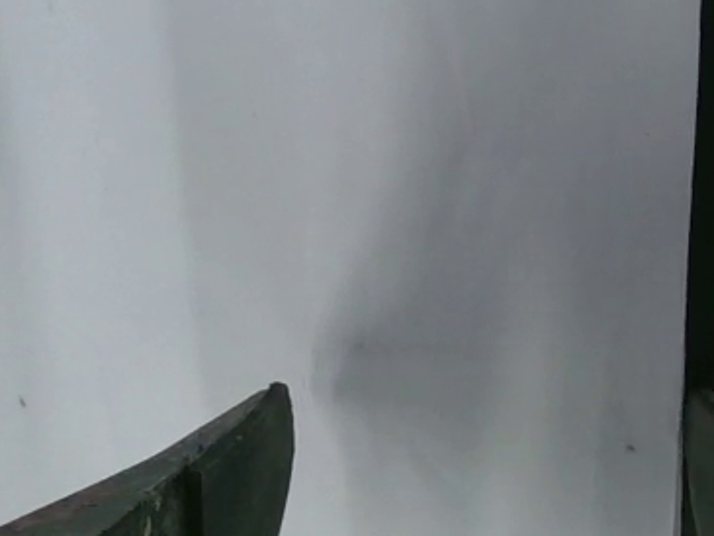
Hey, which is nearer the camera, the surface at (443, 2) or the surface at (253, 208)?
the surface at (443, 2)

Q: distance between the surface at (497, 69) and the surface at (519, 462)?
7.6 cm

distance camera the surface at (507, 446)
16.6 cm

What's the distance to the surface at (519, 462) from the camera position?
16.6 cm

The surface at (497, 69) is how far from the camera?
14.7 cm

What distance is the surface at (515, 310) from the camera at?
15.7 cm

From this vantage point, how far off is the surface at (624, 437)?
15.3 cm

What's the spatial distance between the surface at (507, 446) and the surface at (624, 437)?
2.4 cm

